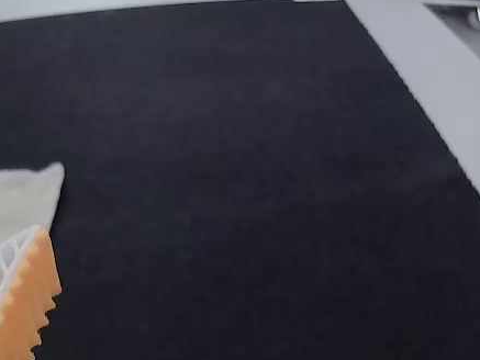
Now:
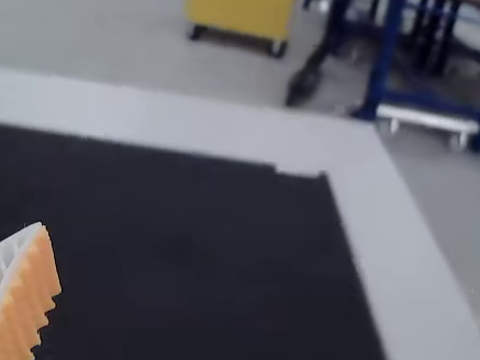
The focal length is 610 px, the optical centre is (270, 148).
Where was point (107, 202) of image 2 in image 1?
[132, 44]
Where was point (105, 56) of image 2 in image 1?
hidden
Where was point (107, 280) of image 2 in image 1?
[140, 94]
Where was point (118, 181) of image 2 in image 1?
[141, 30]
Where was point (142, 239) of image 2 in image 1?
[170, 62]
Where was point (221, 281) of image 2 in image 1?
[253, 77]
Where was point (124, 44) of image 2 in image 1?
out of view
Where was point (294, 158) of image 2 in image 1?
out of view
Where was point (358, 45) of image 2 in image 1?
out of view
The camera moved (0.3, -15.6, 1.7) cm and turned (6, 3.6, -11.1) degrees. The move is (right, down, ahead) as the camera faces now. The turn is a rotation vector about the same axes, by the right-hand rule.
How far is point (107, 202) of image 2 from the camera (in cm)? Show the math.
Match in image 1: (132, 44)
Lens distortion: too large to triangulate
Depth ≈ 72.2 cm
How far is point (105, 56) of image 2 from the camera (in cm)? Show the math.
Match in image 1: hidden, so can't triangulate
Depth ≈ 339.2 cm
